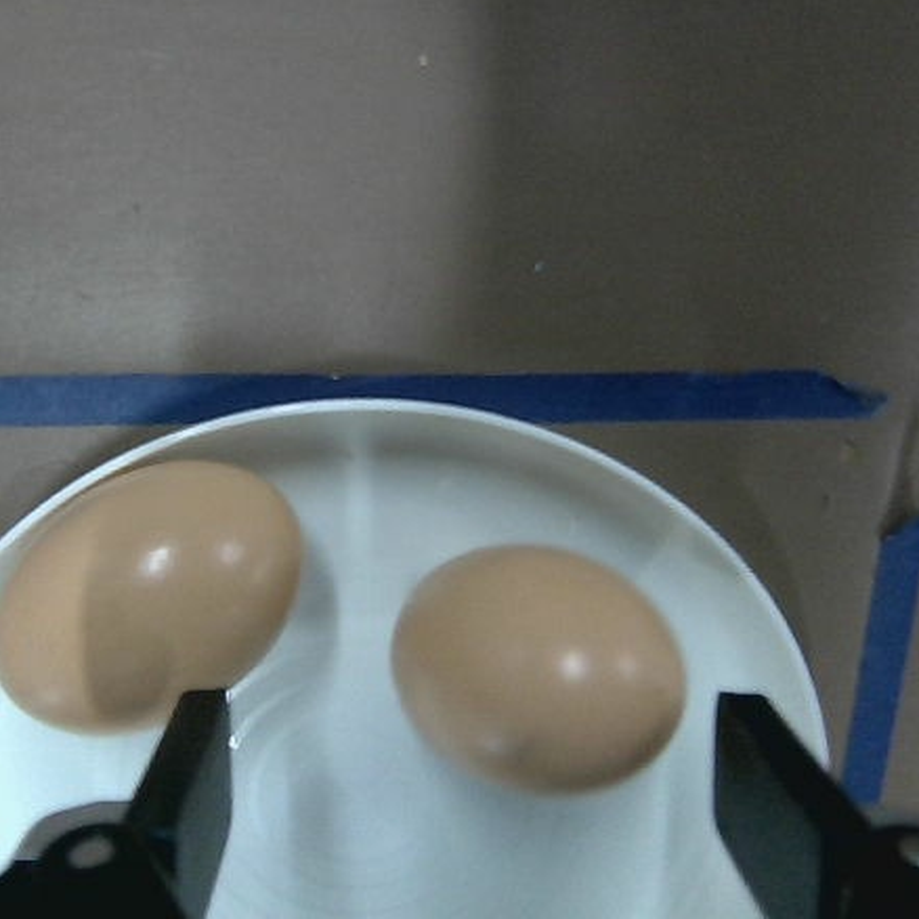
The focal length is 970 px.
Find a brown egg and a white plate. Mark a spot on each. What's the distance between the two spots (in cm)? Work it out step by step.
Brown egg: pixel (538, 666), depth ~ 16.0 cm
White plate: pixel (355, 823), depth ~ 20.4 cm
Offset in the image plane ~ 5.4 cm
Depth offset = 20.4 - 16.0 = 4.4 cm
Total distance = sqrt(offset in the image plane**2 + depth offset**2) = sqrt(5.4**2 + 4.4**2) = 7.0 cm
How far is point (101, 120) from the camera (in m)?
0.169
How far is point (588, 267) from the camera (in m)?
0.178
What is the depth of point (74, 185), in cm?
17.2
